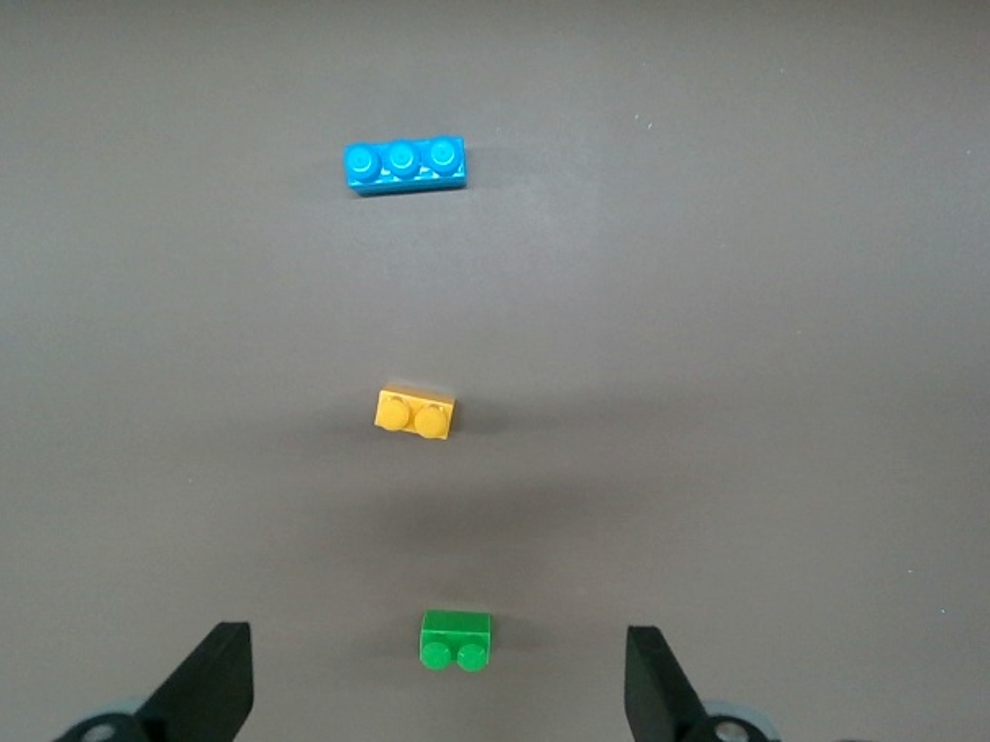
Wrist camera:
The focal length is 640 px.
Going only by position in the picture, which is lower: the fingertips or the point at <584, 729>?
the point at <584, 729>
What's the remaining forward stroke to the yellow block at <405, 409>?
approx. 0.363 m
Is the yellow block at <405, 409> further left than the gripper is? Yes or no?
yes
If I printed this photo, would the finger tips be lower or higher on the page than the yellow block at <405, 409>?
lower
